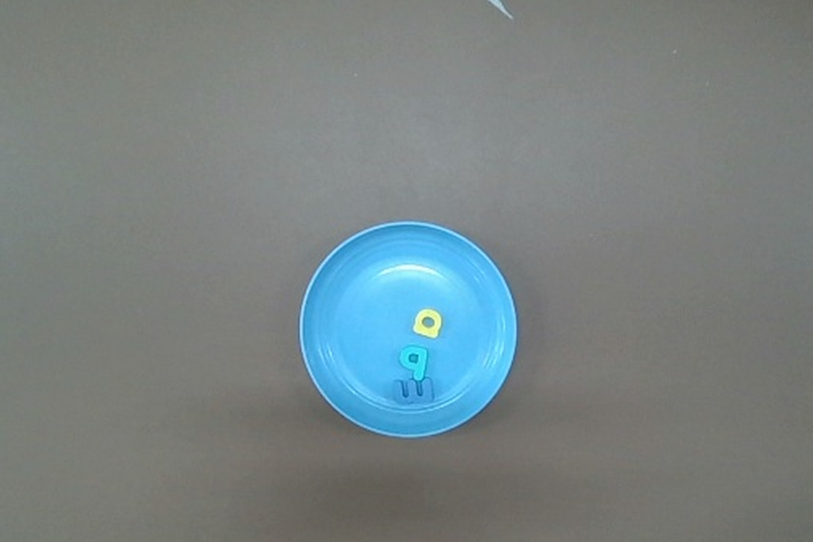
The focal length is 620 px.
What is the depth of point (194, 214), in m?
0.576
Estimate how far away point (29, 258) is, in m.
0.584
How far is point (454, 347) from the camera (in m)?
0.583
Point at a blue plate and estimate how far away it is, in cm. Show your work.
Position in the image: (406, 369)
Edges: (300, 330), (515, 330)
Size in the image = 515 - 300 = 215 px
True size ~ 19.5 cm
Depth = focal length * true size / size in the image = 620 * 19.5 / 215 = 56.2 cm
